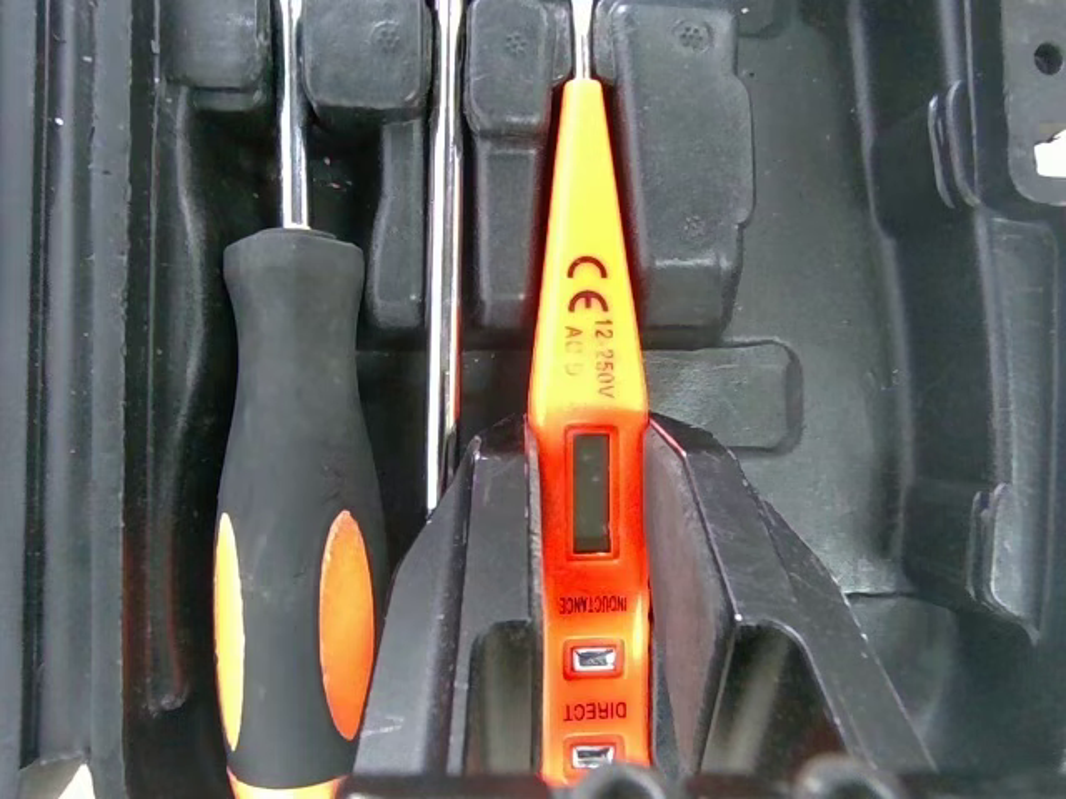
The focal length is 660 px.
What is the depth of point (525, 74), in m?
0.094
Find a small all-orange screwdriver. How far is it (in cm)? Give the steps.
Location: (575, 335)
Opposite edges: (528, 393), (645, 392)
Size in pixels = √((645 - 528)² + (393 - 392)²) = 117 px
True size ≈ 1.6 cm
Depth = focal length · true size / size in pixels = 660 · 1.6 / 117 = 9.0 cm
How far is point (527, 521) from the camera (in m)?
0.070
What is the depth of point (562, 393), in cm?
8.9
